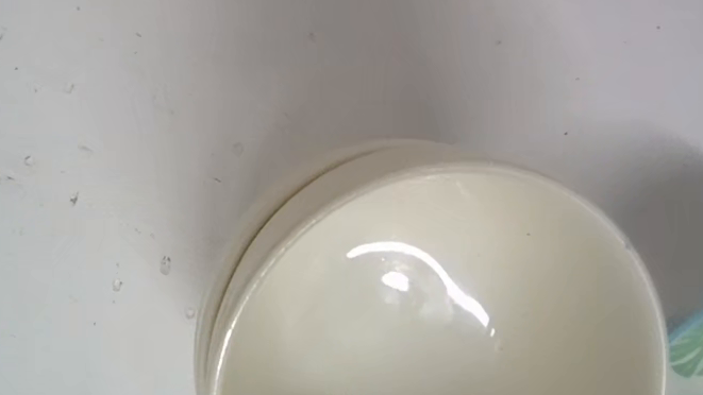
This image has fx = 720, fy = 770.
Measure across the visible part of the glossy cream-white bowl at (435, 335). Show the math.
True size ≈ 11.4 cm
Opposite edges: (199, 374), (665, 378)
Size in pixels = √((665 - 199)² + (378 - 374)²) = 466 px
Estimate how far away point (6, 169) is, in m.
0.23
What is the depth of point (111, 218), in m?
0.24
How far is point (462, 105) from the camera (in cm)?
26.8
